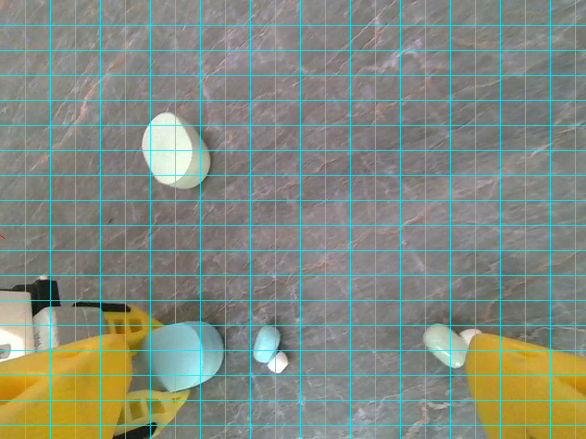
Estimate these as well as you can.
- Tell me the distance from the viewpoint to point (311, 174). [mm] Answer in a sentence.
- I'd estimate 225 mm.
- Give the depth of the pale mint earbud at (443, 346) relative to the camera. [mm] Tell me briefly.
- Maybe 165 mm.
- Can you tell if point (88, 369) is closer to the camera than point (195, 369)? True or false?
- true
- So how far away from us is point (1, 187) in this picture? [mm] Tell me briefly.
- Roughly 409 mm from the viewpoint.
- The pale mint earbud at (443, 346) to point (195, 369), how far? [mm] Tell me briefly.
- 142 mm
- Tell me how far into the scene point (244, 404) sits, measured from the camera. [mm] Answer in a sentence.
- I'd estimate 223 mm.
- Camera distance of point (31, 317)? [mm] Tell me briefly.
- About 142 mm from the camera.
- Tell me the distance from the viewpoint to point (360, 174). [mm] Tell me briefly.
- Estimated at 210 mm.
